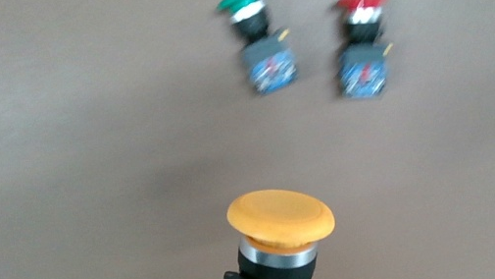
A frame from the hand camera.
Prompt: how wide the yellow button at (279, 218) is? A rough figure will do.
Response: 39 mm.

